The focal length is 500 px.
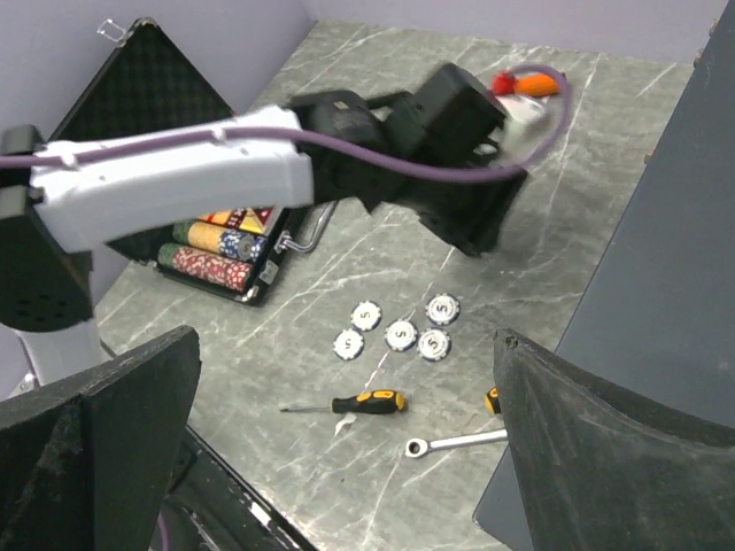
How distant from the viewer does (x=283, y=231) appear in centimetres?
69.4

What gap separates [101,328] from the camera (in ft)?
2.61

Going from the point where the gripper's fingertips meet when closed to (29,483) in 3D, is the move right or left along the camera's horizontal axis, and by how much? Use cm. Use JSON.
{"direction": "left", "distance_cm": 4.3}

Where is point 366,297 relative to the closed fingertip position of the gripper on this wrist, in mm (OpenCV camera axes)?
(6, 10, 483)

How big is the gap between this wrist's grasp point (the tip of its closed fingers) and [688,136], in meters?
0.19

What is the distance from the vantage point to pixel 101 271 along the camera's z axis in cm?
83.7

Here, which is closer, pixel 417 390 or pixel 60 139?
pixel 417 390

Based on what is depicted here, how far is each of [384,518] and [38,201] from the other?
41.9 centimetres

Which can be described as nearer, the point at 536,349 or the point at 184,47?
the point at 536,349

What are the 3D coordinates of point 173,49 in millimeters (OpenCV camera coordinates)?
(-285, -332, 724)

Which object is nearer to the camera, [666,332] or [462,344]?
[666,332]

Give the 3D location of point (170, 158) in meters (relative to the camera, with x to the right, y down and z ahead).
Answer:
(-0.134, -0.079, 0.336)

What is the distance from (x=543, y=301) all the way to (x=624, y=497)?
495 millimetres

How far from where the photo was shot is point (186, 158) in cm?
33.5

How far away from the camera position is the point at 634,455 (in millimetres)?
70

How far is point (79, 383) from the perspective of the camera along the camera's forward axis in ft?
0.32

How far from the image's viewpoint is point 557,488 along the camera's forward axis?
0.323 ft

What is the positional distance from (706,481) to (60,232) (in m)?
0.37

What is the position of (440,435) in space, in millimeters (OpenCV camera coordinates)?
(76, 168, 522)

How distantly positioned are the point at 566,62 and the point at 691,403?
2.028ft

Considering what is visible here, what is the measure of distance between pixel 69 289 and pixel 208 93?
53.4 cm

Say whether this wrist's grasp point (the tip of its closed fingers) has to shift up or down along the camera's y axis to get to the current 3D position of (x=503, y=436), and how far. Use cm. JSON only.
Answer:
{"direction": "down", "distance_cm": 14.2}

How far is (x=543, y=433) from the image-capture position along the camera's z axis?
4.16 inches

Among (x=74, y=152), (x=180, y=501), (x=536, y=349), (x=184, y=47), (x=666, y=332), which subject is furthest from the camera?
(x=184, y=47)

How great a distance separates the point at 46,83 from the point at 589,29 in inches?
28.97

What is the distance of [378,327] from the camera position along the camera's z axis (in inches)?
23.89

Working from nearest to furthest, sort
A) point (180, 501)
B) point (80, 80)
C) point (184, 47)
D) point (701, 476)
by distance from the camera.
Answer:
point (701, 476)
point (180, 501)
point (80, 80)
point (184, 47)
